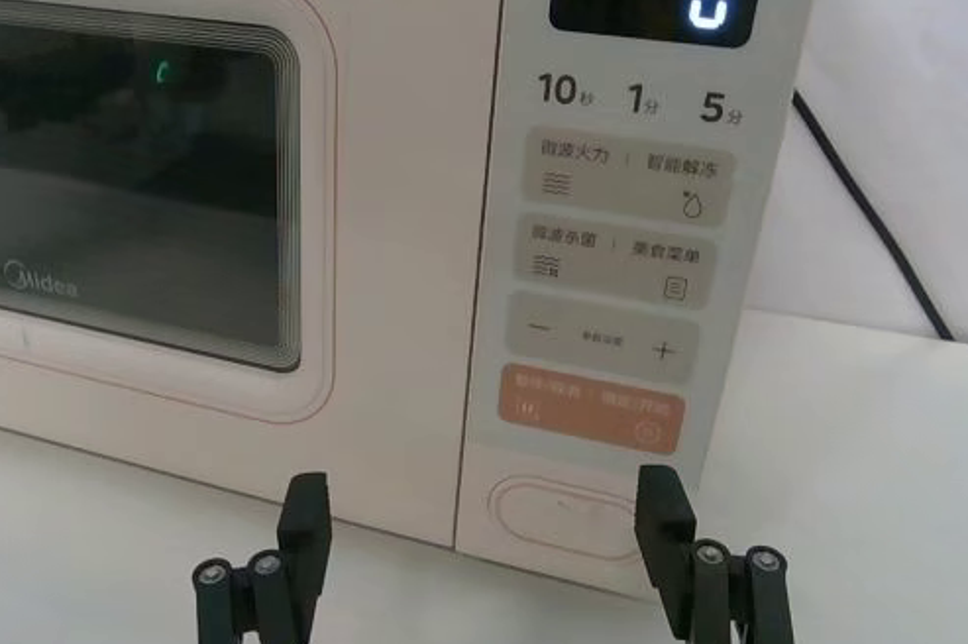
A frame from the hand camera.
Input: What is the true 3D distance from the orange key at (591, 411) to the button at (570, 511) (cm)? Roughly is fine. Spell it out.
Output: four centimetres
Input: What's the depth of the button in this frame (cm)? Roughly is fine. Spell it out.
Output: twenty-seven centimetres
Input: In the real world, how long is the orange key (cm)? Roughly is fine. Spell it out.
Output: six centimetres
